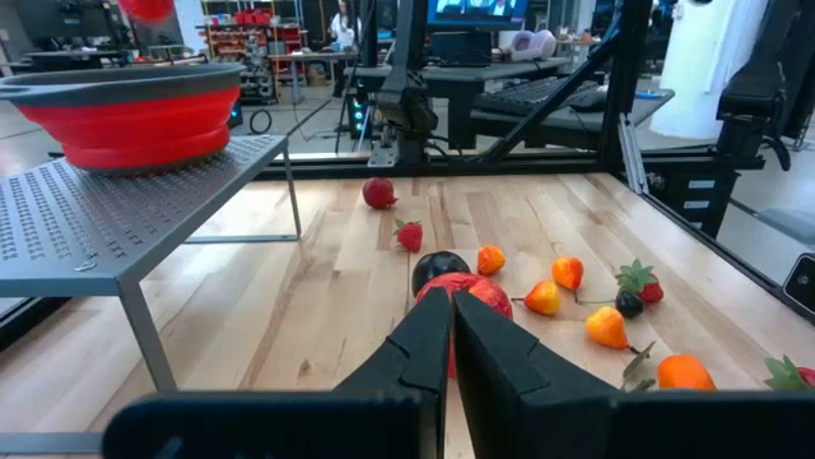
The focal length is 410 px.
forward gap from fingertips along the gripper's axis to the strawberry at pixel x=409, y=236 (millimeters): 410
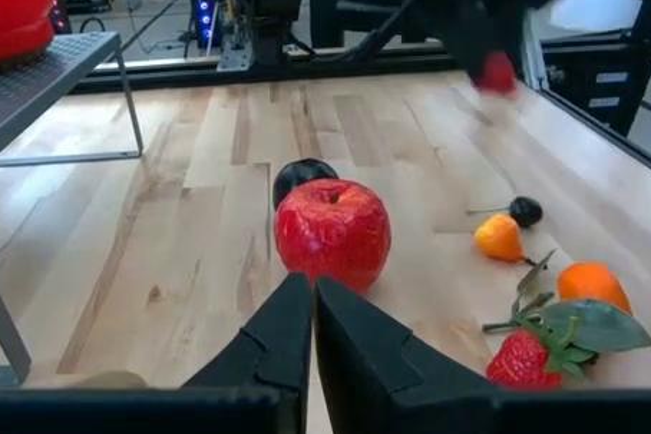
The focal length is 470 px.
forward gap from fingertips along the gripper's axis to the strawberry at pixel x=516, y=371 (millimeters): 103
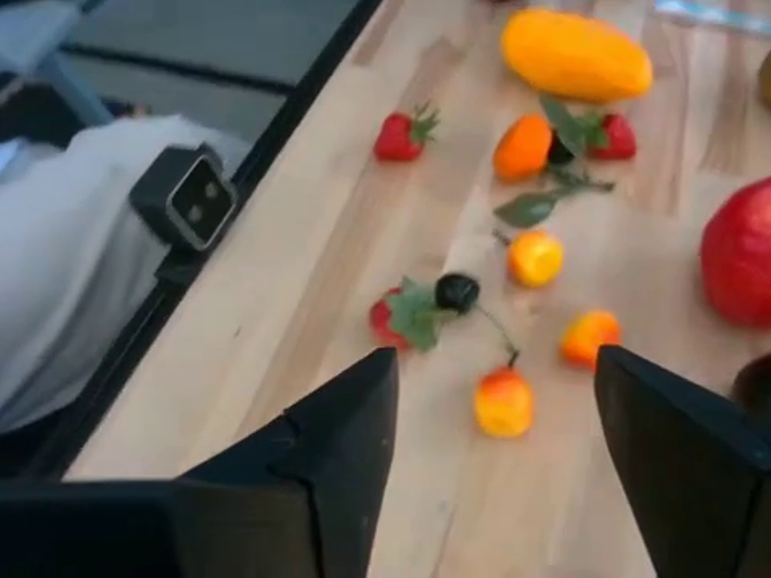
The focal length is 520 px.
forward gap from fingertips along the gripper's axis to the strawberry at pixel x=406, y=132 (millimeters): 260
